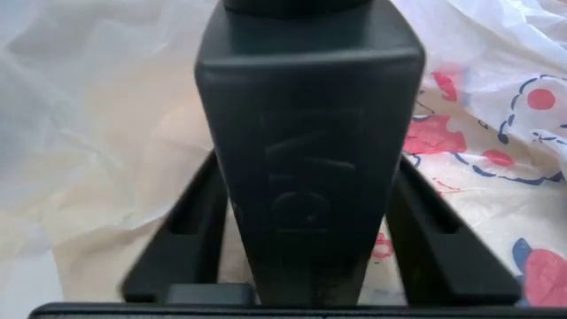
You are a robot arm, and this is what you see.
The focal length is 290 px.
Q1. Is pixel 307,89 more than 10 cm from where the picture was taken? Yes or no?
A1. no

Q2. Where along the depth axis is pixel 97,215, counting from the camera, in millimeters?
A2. It's 120 mm away.

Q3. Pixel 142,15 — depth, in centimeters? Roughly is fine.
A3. 12 cm or so.

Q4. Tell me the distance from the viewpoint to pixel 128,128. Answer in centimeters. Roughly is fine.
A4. About 13 cm.

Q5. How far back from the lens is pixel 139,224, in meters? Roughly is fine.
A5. Maybe 0.13 m.

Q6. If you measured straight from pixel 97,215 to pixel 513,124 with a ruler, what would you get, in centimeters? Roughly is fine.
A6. Close to 21 cm.

